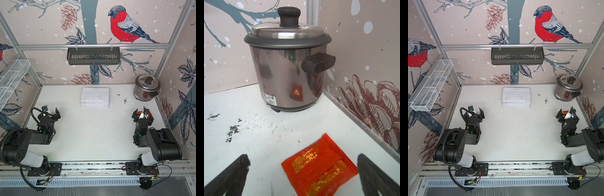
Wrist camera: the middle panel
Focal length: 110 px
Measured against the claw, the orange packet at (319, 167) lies right.
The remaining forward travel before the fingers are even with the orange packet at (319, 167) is 0.055 m.
